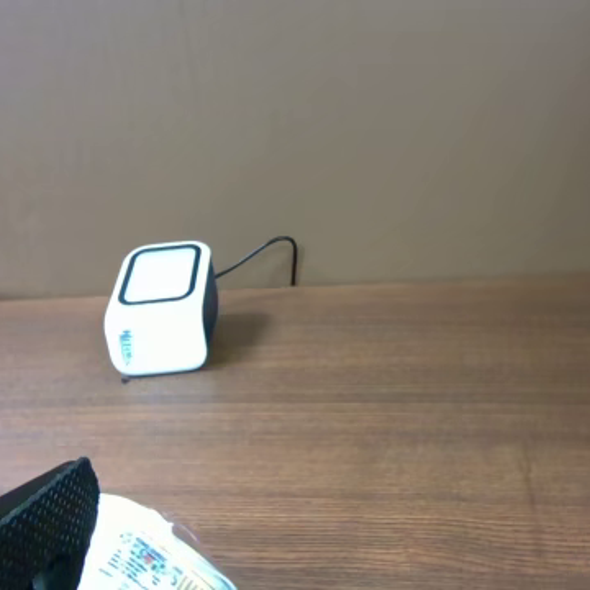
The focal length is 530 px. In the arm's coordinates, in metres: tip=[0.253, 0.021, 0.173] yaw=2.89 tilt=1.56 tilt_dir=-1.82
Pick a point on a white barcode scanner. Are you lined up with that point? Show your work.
White barcode scanner: at (163, 312)
Spot straight below the gripper: below the image
Error right in the image ≈ -0.181 m
Error up in the image ≈ 0.348 m
Image right, in the arm's axes = (cos(yaw), sin(yaw)) = (cos(2.89), sin(2.89)) = (-0.969, 0.249)
Image up, in the arm's axes = (-sin(yaw), cos(yaw)) = (-0.249, -0.969)
Move = error right * image right + error up * image up = -0.181 * (-0.969, 0.249) + 0.348 * (-0.249, -0.969) = (0.089, -0.382) m
New position = tip + move = (0.253, 0.021) + (0.089, -0.382) = (0.342, -0.361) m
Length of the move = sqrt(0.089^2 + (-0.382)^2) = 0.392 m
Lined up (within 0.02 m)? 0.392 >= 0.02, so no
